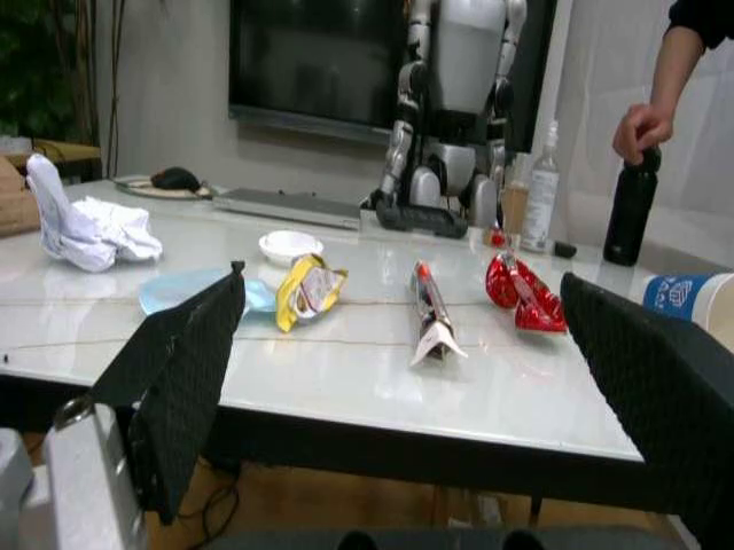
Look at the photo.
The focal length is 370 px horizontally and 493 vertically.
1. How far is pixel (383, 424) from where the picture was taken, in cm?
28.3 cm
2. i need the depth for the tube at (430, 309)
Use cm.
39.9 cm
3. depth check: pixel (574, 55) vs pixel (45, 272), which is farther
Pixel (574, 55)
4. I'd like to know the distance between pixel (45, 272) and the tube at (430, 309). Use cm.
43.0 cm
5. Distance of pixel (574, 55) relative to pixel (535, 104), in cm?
31.2 cm
